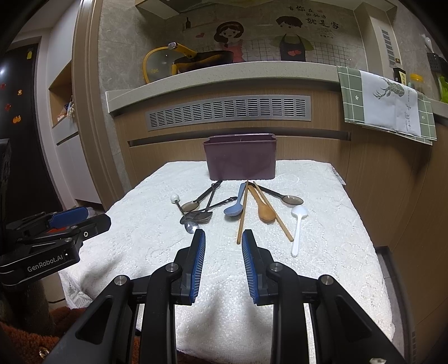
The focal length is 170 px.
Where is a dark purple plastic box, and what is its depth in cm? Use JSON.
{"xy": [237, 156], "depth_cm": 42.7}
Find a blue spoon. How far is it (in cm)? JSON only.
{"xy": [234, 210], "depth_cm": 32.3}
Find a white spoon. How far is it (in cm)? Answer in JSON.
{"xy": [299, 211], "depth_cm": 30.3}
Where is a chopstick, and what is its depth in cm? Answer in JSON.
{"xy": [283, 228], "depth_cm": 27.9}
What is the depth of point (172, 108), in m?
0.556
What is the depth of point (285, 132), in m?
0.508
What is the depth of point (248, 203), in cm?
36.3
